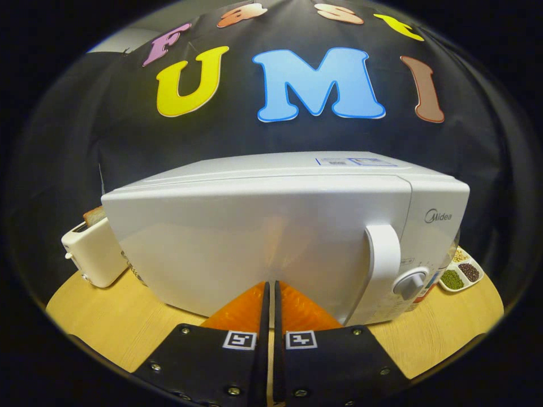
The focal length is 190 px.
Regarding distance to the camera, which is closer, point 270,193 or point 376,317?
point 270,193

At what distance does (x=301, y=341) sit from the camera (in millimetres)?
59

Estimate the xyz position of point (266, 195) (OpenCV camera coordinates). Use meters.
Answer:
(-0.003, -0.006, 0.114)

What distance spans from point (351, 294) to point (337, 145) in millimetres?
433

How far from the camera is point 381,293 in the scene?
0.101m

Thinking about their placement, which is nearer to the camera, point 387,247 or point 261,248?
point 387,247

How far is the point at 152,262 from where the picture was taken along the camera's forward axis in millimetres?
175

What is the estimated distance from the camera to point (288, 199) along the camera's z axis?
113mm

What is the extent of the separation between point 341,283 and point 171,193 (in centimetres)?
16.2

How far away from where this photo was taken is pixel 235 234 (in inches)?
5.12

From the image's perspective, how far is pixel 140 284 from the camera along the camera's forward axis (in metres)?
0.313

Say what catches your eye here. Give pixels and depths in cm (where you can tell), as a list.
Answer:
- round wooden table (120, 322)
- white divided dish (462, 271)
- rectangular sticker (356, 161)
- cream-coloured toaster (89, 254)
- white microwave (272, 237): 12.6 cm
- round control knob (409, 282): 12.3 cm

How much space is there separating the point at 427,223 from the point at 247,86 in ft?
1.851

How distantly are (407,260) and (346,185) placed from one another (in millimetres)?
97

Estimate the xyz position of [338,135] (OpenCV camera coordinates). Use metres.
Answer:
(0.178, -0.211, 0.446)

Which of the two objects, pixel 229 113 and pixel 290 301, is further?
pixel 229 113

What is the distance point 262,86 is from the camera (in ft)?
1.413

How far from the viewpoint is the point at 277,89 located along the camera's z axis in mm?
427
